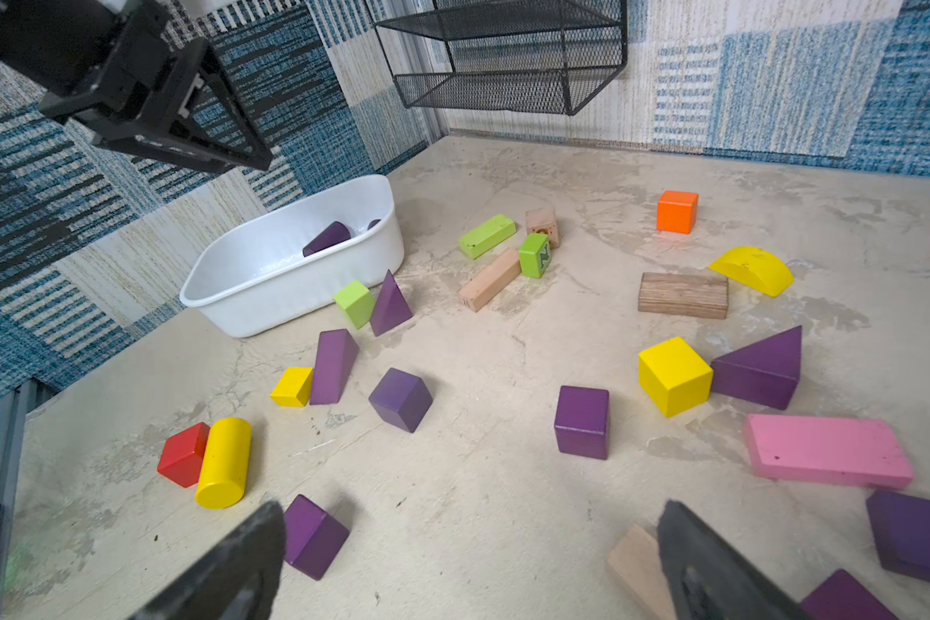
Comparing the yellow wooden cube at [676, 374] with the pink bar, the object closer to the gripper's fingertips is the yellow wooden cube.
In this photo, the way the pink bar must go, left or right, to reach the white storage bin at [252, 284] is left.
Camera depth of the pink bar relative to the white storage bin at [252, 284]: closer.
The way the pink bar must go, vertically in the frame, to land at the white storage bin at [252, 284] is up.
